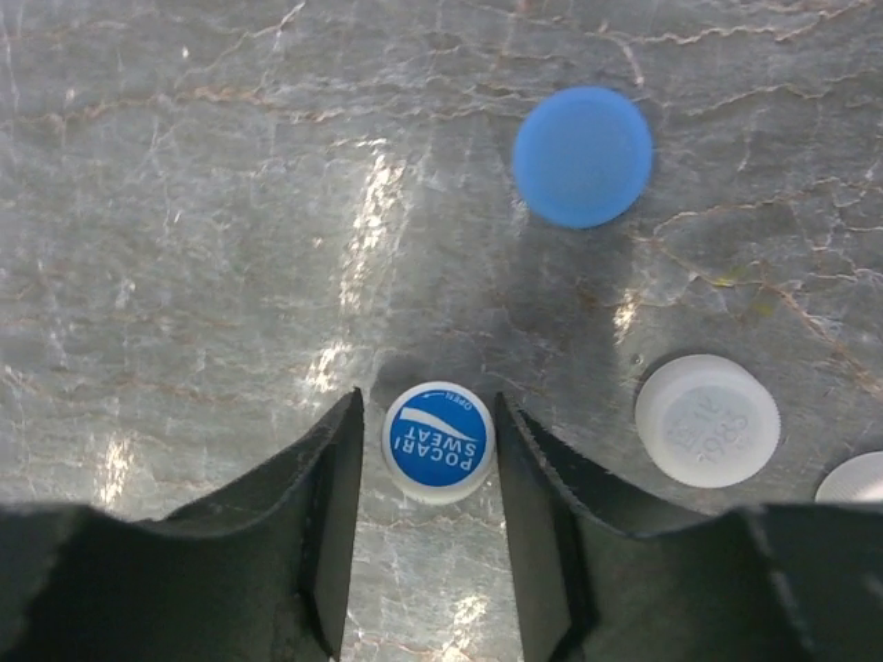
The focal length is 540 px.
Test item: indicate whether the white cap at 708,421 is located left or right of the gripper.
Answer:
right
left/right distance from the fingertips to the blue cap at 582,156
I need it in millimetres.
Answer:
right: 36 millimetres
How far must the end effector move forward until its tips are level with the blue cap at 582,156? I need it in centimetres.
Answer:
roughly 3.1 centimetres
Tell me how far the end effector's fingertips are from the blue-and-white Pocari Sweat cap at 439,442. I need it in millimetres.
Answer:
roughly 15 millimetres
